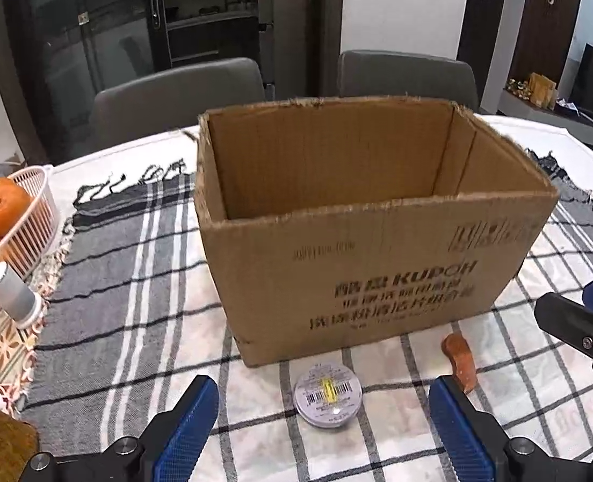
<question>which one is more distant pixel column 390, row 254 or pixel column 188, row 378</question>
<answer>Pixel column 188, row 378</answer>
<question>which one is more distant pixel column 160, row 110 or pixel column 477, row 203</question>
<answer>Pixel column 160, row 110</answer>
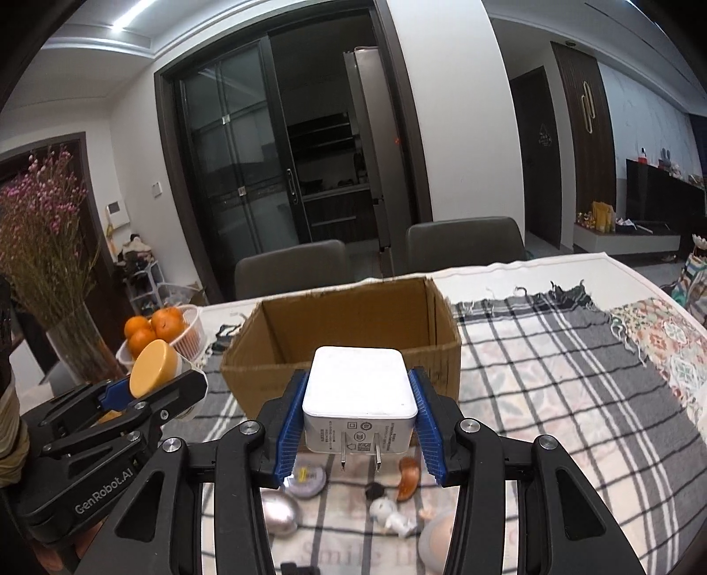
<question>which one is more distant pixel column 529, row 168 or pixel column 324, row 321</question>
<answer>Pixel column 529, row 168</answer>
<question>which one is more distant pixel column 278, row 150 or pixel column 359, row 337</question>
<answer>Pixel column 278, row 150</answer>
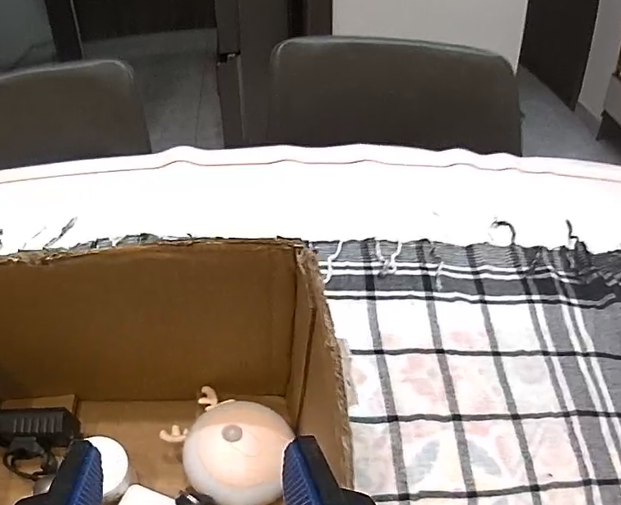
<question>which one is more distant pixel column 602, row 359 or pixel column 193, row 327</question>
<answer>Pixel column 602, row 359</answer>
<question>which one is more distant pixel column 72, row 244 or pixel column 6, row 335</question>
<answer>Pixel column 72, row 244</answer>
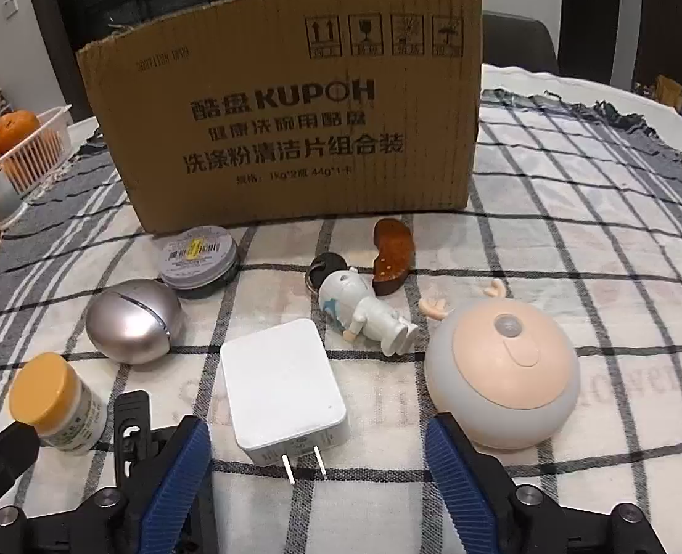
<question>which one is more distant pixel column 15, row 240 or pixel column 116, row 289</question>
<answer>Pixel column 15, row 240</answer>
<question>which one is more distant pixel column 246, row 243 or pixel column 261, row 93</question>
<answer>Pixel column 246, row 243</answer>
